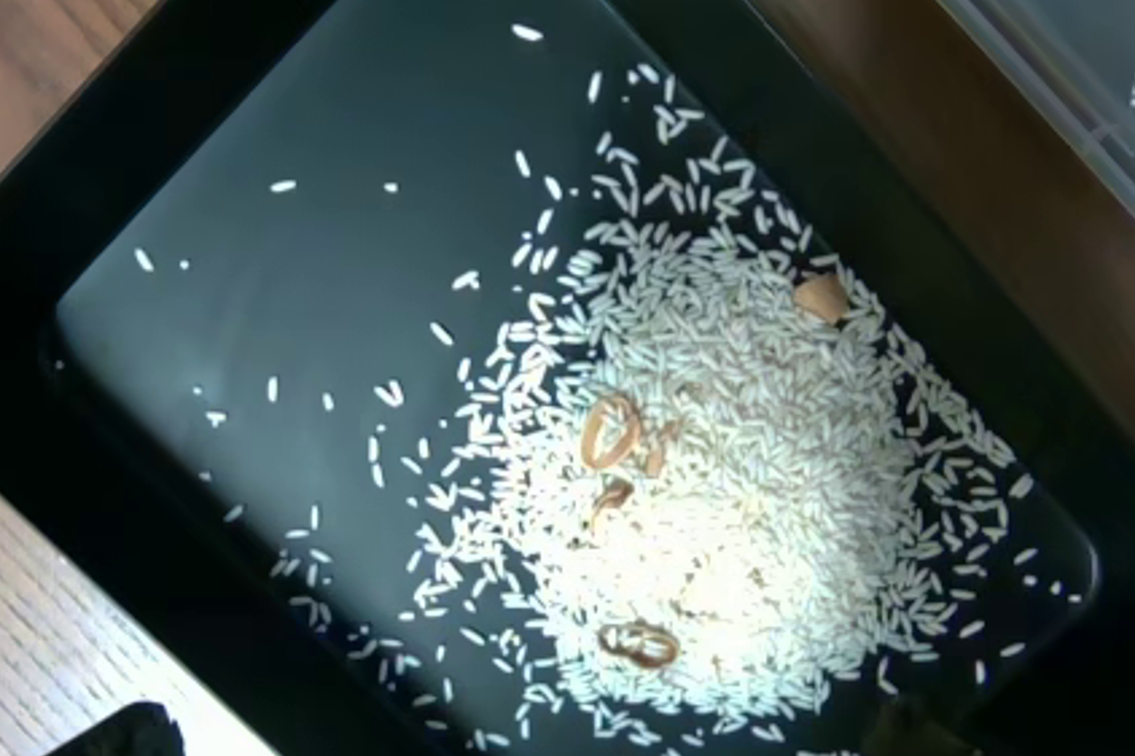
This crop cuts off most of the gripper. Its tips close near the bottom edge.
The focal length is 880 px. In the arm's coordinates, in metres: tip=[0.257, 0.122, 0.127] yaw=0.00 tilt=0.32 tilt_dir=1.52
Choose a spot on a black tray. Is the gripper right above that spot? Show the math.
Black tray: at (41, 421)
Going straight down, the gripper lands at: (506, 496)
Gap right in the image ~ -0.117 m
Gap up in the image ~ 0.020 m
Image right, in the arm's axes = (cos(yaw), sin(yaw)) = (cos(0.00), sin(0.00)) = (1.000, 0.000)
Image up, in the arm's axes = (-sin(yaw), cos(yaw)) = (0.000, 1.000)
Move = gap right * image right + gap up * image up = -0.117 * (1.000, 0.000) + 0.020 * (0.000, 1.000) = (-0.117, 0.020) m
Target = tip + move = (0.257, 0.122) + (-0.117, 0.020) = (0.140, 0.142) m
Distance to move = sqrt((-0.117)**2 + 0.020**2) = 0.119 m
Lined up (within 0.02 m)? 0.119 >= 0.02, so no
